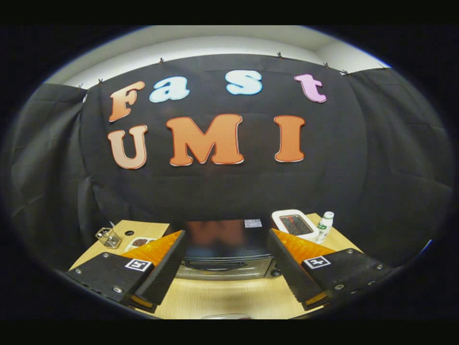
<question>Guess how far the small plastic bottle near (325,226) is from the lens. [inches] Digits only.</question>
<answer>19</answer>
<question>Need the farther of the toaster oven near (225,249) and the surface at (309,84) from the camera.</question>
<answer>surface at (309,84)</answer>
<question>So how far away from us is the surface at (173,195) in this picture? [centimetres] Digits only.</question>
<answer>86</answer>
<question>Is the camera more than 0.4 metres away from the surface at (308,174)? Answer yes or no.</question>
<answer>yes</answer>
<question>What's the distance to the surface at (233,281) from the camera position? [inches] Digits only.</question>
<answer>15</answer>
